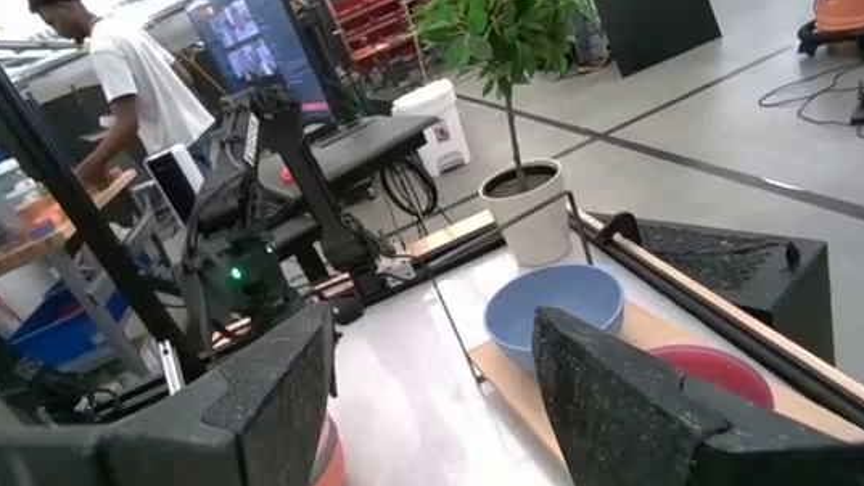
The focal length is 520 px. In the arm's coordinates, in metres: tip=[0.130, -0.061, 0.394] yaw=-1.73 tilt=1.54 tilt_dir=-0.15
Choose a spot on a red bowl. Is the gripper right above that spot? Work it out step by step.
Red bowl: at (710, 364)
Going straight down, the gripper lands: below the image
Offset right in the image ≈ 0.163 m
Offset up in the image ≈ 0.272 m
Image right, in the arm's axes = (cos(yaw), sin(yaw)) = (cos(-1.73), sin(-1.73)) = (-0.159, -0.987)
Image up, in the arm's axes = (-sin(yaw), cos(yaw)) = (0.987, -0.159)
Move = offset right · image right + offset up · image up = 0.163 · (-0.159, -0.987) + 0.272 · (0.987, -0.159) = (0.243, -0.204) m
Goal = tip + move = (0.130, -0.061) + (0.243, -0.204) = (0.373, -0.265) m
Distance to move = √(0.243² + (-0.204)²) = 0.317 m
Lined up (within 0.02 m)? 0.317 ≥ 0.02, so no
